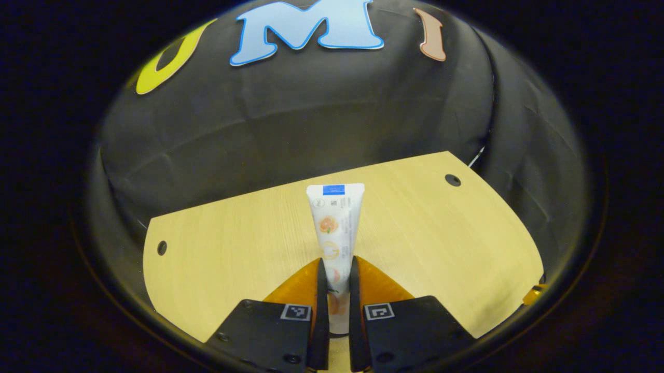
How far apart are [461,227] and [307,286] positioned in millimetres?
346

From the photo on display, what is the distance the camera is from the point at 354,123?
16.07 inches

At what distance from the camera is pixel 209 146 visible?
1.046 ft

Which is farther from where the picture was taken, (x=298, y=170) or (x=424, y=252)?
(x=298, y=170)

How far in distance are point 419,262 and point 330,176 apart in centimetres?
30.5

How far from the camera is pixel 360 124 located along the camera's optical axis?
16.34 inches

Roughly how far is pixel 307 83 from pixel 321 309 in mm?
423

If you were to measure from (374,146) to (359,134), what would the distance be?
2.63 inches

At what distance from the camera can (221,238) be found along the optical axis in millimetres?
283

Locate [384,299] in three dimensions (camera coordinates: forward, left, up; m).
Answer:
(0.077, -0.031, -0.074)

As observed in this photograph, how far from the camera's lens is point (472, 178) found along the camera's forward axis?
383mm

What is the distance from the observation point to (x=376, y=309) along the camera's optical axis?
2.45 inches

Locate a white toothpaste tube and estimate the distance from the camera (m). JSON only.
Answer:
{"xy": [335, 223], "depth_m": 0.105}

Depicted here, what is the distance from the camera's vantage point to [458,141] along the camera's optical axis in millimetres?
549

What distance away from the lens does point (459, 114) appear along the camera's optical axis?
0.451 metres

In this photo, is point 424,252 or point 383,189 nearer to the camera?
point 424,252

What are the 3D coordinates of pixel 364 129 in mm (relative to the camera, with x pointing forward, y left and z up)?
(430, -91, 196)

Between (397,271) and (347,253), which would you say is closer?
(347,253)
